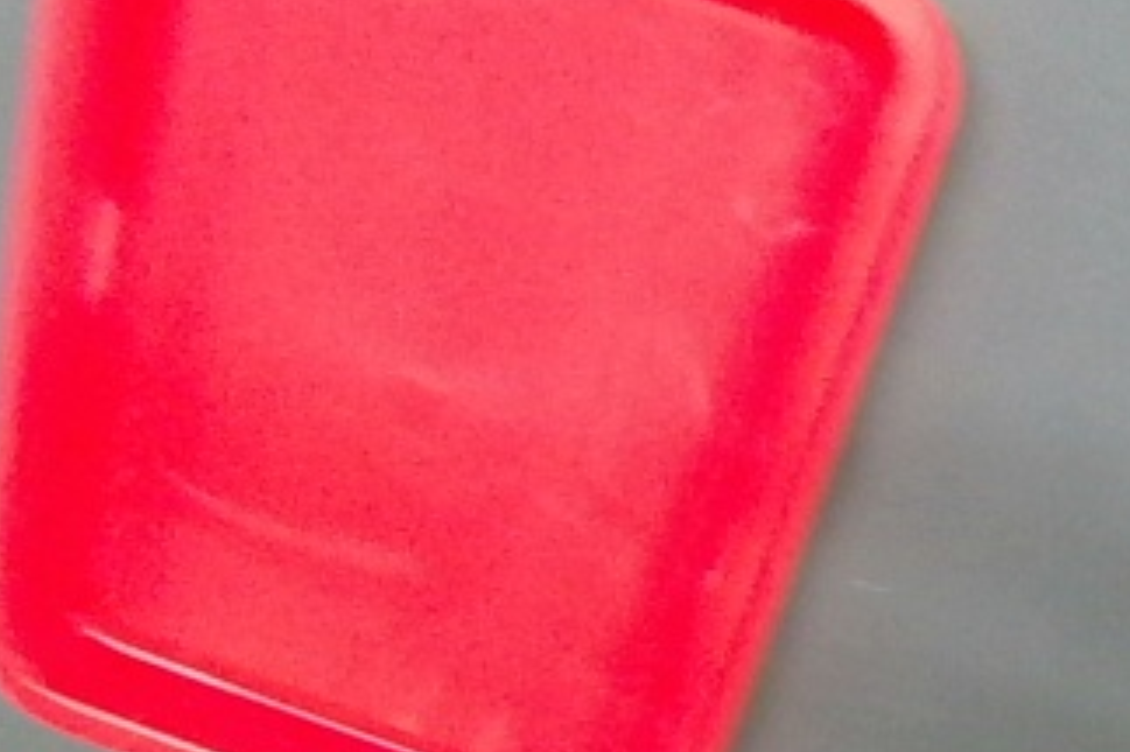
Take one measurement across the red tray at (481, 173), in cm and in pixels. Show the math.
Actual size ≈ 28.7 cm
Edge pixels: (14, 190), (829, 466)
Size in pixels = √((829 − 14)² + (466 − 190)²) = 860 px
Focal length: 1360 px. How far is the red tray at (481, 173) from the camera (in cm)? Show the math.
Depth = focal length × actual size ÷ size in pixels = 1360 × 28.7 ÷ 860 = 45.4 cm
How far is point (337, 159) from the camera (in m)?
0.43
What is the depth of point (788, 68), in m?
0.41
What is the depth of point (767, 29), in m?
0.40
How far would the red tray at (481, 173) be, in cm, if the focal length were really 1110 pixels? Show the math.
Depth = focal length × actual size ÷ size in pixels = 1110 × 28.7 ÷ 860 = 37.0 cm
